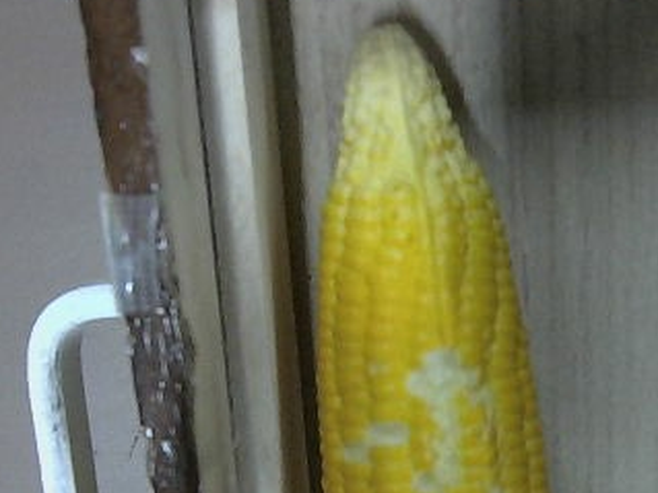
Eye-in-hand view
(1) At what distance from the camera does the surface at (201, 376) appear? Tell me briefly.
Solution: 7.1 in, roughly.
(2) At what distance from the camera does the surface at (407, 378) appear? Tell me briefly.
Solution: 7.3 in, roughly.
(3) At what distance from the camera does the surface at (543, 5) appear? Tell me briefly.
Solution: 8.7 in, roughly.
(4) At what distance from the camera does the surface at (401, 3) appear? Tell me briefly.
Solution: 8.8 in, roughly.
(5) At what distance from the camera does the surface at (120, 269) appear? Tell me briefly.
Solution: 6.7 in, roughly.
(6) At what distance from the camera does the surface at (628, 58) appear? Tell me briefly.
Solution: 8.7 in, roughly.
